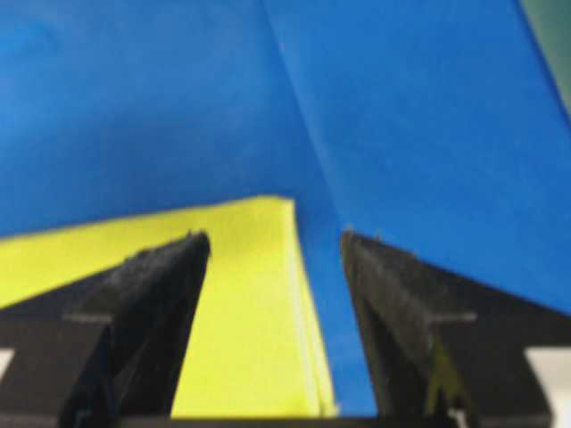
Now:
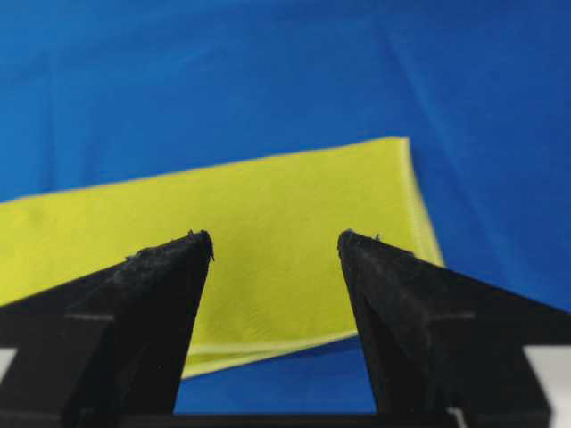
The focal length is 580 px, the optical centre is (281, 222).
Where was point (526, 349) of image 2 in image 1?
on the gripper
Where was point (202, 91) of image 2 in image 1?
[28, 97]
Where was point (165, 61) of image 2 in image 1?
out of view
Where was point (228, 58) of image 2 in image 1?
[65, 43]
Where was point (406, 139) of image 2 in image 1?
[292, 201]
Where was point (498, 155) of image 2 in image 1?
[399, 220]
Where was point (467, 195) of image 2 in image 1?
hidden
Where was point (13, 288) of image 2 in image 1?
out of view
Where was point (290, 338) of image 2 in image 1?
out of view
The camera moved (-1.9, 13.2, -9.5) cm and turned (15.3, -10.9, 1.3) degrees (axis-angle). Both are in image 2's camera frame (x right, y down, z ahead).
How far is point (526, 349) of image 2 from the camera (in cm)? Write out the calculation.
Match in image 1: it moves with the camera, so can't triangulate
Depth by eye ≈ 7.9 cm
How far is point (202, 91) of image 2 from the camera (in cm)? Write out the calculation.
Match in image 1: (28, 97)
Lens distortion: small
Without the rotation = (28, 97) rotated by (-15.3, 10.9, -1.3) degrees = (154, 261)
Parallax in y = 261 − 91 = 170 px
Pixels from centre = 261 − 222 = 39 px
Depth = (focal length × move down − pixels from centre × move ahead) ÷ parallax = (580 × 13.2 − 39 × (-9.5)) ÷ 170 = (7656 − (-370.5)) ÷ 170 = 8026.5 ÷ 170 = 47.2 cm
